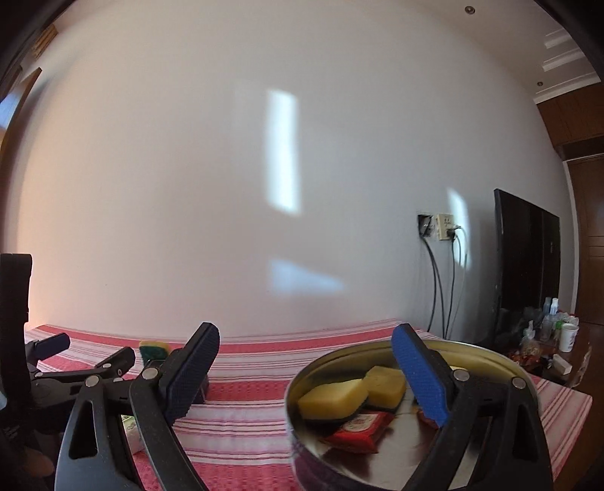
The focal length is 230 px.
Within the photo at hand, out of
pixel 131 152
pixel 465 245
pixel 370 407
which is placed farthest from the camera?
pixel 465 245

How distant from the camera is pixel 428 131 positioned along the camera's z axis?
63.4 cm

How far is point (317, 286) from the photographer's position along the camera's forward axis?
557 mm

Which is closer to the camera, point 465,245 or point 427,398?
point 427,398

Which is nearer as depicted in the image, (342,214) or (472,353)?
(472,353)

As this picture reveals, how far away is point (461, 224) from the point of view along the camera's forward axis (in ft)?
2.20

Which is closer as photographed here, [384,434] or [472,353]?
[384,434]

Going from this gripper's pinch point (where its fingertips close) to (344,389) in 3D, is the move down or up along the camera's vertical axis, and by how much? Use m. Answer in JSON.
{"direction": "down", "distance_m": 0.095}

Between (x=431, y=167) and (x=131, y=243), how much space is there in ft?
2.95

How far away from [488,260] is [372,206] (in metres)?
0.59

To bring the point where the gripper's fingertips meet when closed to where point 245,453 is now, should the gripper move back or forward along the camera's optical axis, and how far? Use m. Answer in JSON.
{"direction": "forward", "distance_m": 0.035}

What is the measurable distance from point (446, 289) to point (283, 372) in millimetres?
598

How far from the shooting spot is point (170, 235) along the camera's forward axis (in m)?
0.47

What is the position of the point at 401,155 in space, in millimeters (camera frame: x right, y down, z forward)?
(293, -317, 605)

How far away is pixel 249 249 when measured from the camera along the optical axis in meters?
0.52

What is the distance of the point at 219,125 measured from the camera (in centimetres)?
48.8

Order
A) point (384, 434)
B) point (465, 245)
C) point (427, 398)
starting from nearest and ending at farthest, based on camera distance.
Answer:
point (427, 398) → point (384, 434) → point (465, 245)

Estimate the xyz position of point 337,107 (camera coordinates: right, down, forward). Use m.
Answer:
(0.096, -0.442, 0.556)

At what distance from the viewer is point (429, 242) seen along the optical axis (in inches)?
24.94

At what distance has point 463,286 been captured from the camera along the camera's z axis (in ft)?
2.23

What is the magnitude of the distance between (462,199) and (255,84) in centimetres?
77.3

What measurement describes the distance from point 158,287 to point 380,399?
510 millimetres

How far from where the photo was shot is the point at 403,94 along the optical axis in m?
0.61

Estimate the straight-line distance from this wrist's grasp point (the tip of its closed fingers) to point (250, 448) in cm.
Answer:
16.8

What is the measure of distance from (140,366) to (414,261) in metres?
0.71

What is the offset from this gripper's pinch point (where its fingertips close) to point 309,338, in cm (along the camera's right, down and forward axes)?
(1.0, 13.8, 37.1)

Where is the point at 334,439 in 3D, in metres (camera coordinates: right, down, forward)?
(0.028, 0.162, 0.164)
